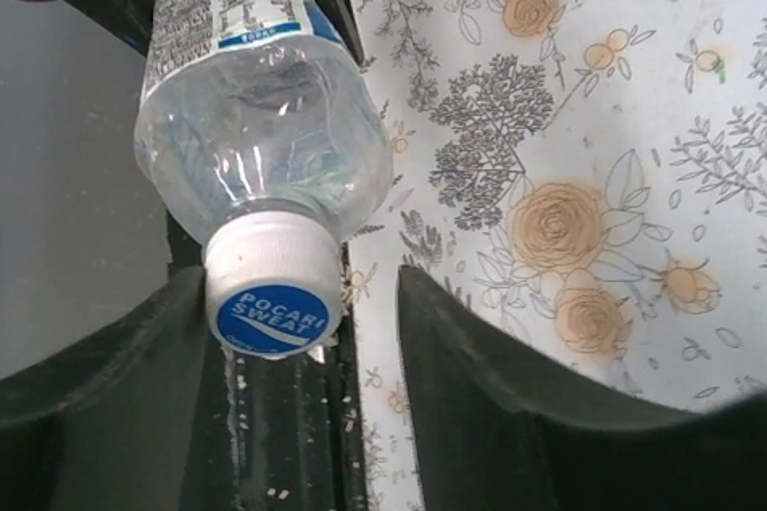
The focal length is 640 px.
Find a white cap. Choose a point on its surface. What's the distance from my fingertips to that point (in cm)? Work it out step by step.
Where the fingertips would meet: at (302, 280), depth: about 14.9 cm
White cap: at (273, 260), depth: about 13.1 cm
Forward = object depth - fingertip depth = 13.1 - 14.9 = -1.8 cm
Right of the fingertips: about -0.6 cm
Down from the fingertips: about -0.6 cm
Straight-line distance = sqrt(forward^2 + right^2 + down^2) = sqrt((-1.8)^2 + (-0.6)^2 + (-0.6)^2) = 2.0 cm
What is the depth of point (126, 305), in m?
0.44
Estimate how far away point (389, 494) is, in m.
0.30
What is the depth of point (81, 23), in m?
0.56
